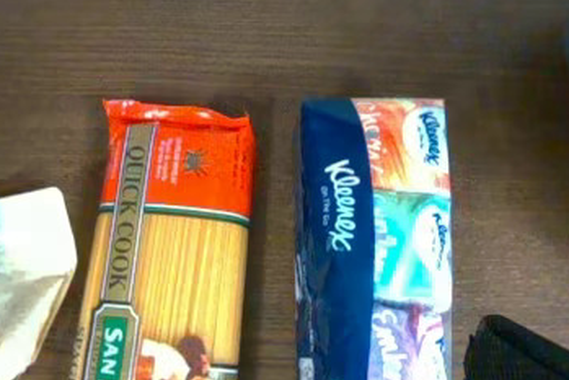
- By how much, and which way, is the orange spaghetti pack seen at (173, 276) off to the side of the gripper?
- 2.0 centimetres left
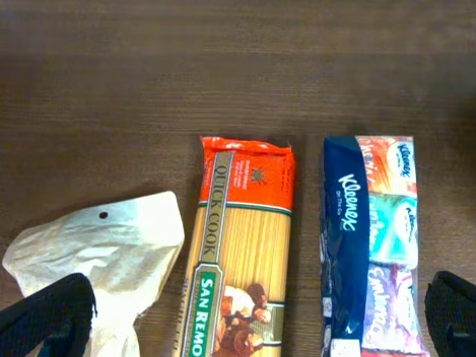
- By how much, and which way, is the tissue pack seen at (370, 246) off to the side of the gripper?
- 7.2 centimetres right
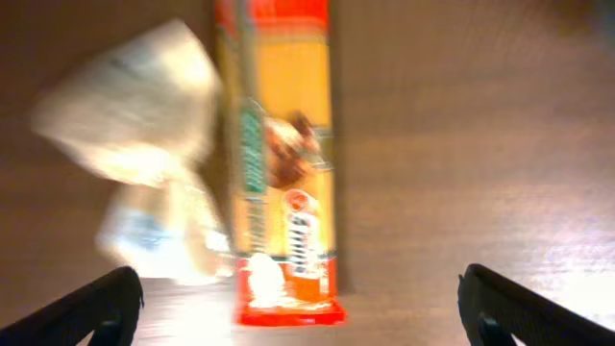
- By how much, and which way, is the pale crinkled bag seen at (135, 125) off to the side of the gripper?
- 14.5 centimetres left
